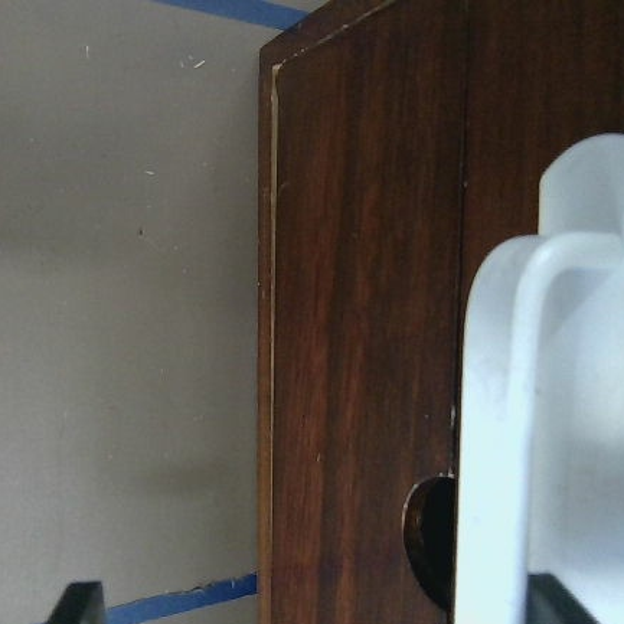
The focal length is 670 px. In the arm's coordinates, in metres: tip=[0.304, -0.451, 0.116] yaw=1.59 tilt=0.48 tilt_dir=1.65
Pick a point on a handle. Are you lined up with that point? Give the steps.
Handle: at (562, 353)
Going straight down, the gripper lands at: (145, 478)
Gap right in the picture ≈ 0.043 m
Gap up in the picture ≈ 0.057 m
Picture right, in the arm's axes = (cos(yaw), sin(yaw)) = (cos(1.59), sin(1.59)) = (-0.019, 1.000)
Picture up, in the arm's axes = (-sin(yaw), cos(yaw)) = (-1.000, -0.019)
Move = gap right × picture right + gap up × picture up = 0.043 × (-0.019, 1.000) + 0.057 × (-1.000, -0.019) = (-0.058, 0.042) m
Target = tip + move = (0.304, -0.451) + (-0.058, 0.042) = (0.246, -0.409) m
Distance to move = √((-0.058)² + 0.042²) = 0.072 m
Lined up (within 0.02 m)? 0.072 ≥ 0.02, so no
